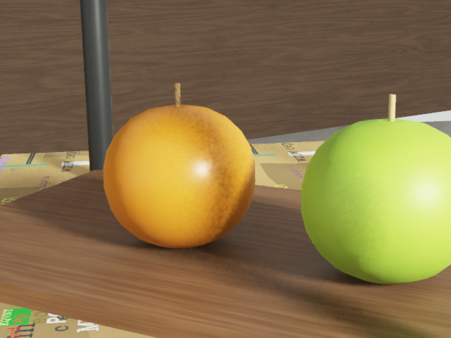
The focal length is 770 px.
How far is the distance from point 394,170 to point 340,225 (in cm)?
2.8

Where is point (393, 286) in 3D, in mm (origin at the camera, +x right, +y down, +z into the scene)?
(66, 46, 300)

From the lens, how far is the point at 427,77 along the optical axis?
523.2 cm

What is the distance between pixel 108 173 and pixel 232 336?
10.2 centimetres

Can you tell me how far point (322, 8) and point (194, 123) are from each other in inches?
175.68

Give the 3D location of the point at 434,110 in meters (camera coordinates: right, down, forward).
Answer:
(1.456, -0.405, 5.336)

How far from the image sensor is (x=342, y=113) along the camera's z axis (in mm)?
4892

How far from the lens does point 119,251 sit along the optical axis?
0.342 meters

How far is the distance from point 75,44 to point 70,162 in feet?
11.270

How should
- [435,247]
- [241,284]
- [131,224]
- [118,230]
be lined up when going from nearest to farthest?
[435,247] < [241,284] < [131,224] < [118,230]

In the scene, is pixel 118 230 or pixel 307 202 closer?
pixel 307 202

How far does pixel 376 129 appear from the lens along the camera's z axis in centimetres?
28.7

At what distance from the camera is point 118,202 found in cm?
32.6

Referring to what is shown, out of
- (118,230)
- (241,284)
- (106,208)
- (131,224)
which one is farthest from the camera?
(106,208)

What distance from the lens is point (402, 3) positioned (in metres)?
4.975

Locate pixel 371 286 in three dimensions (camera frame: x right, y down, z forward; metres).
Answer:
(0.057, 0.046, 0.301)

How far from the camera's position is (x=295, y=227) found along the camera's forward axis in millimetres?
371

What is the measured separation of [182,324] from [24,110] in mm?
3669

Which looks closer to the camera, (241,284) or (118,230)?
(241,284)

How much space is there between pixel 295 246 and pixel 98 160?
0.184m

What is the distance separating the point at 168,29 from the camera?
13.523ft

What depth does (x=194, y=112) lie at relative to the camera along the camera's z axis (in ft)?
1.085
